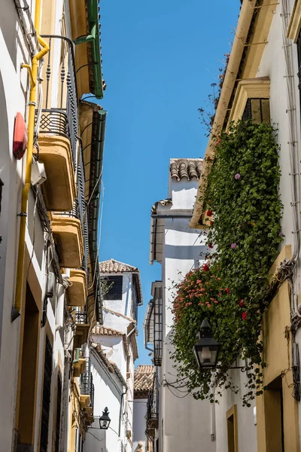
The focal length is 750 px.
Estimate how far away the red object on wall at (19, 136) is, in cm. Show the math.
Edge pixels: (19, 112), (18, 160)
Real size: about 39.6 cm
Size in the image = sqrt((19 - 18)^2 + (160 - 112)^2) = 48 px
Depth = focal length * real size / size in the image = 750 * 39.6 / 48 = 618.8 cm
